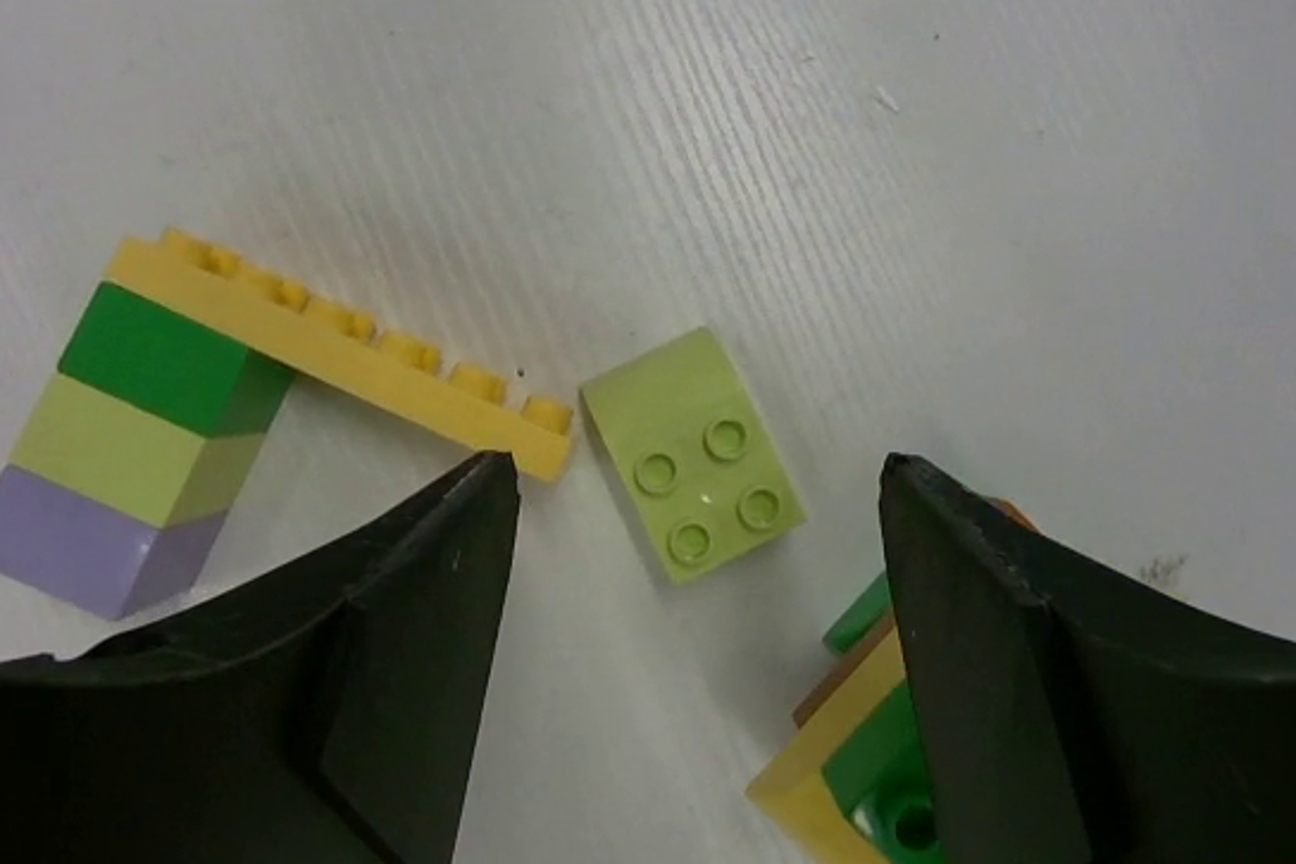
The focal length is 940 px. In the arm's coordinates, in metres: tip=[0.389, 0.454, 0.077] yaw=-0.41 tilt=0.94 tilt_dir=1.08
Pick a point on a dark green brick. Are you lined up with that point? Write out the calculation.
Dark green brick: pixel (144, 355)
Where the gripper would land if lowered vertically: (675, 460)
Gap right in the image ≈ -0.101 m
Gap up in the image ≈ 0.021 m
Image right, in the arm's axes = (cos(yaw), sin(yaw)) = (cos(-0.41), sin(-0.41)) = (0.917, -0.399)
Image up, in the arm's axes = (-sin(yaw), cos(yaw)) = (0.399, 0.917)
Move = gap right × image right + gap up × image up = -0.101 × (0.917, -0.399) + 0.021 × (0.399, 0.917) = (-0.084, 0.060) m
Goal = tip + move = (0.389, 0.454) + (-0.084, 0.060) = (0.305, 0.514) m
Distance to move = √((-0.084)² + 0.060²) = 0.103 m
Lined up (within 0.02 m)? 0.103 ≥ 0.02, so no
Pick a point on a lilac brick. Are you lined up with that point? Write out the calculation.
Lilac brick: pixel (48, 536)
Where the gripper would land if lowered vertically: (675, 460)
Gap right in the image ≈ -0.117 m
Gap up in the image ≈ -0.013 m
Image right, in the arm's axes = (cos(yaw), sin(yaw)) = (cos(-0.41), sin(-0.41)) = (0.917, -0.399)
Image up, in the arm's axes = (-sin(yaw), cos(yaw)) = (0.399, 0.917)
Move = gap right × image right + gap up × image up = -0.117 × (0.917, -0.399) + (-0.013) × (0.399, 0.917) = (-0.112, 0.035) m
Goal = tip + move = (0.389, 0.454) + (-0.112, 0.035) = (0.277, 0.489) m
Distance to move = √((-0.112)² + 0.035²) = 0.117 m
Lined up (within 0.02 m)? 0.117 ≥ 0.02, so no
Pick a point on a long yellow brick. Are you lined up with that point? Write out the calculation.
Long yellow brick: pixel (325, 339)
Where the gripper would land if lowered vertically: (675, 460)
Gap right in the image ≈ -0.067 m
Gap up in the image ≈ 0.024 m
Image right, in the arm's axes = (cos(yaw), sin(yaw)) = (cos(-0.41), sin(-0.41)) = (0.917, -0.399)
Image up, in the arm's axes = (-sin(yaw), cos(yaw)) = (0.399, 0.917)
Move = gap right × image right + gap up × image up = -0.067 × (0.917, -0.399) + 0.024 × (0.399, 0.917) = (-0.052, 0.049) m
Goal = tip + move = (0.389, 0.454) + (-0.052, 0.049) = (0.337, 0.503) m
Distance to move = √((-0.052)² + 0.049²) = 0.071 m
Lined up (within 0.02 m)? 0.071 ≥ 0.02, so no
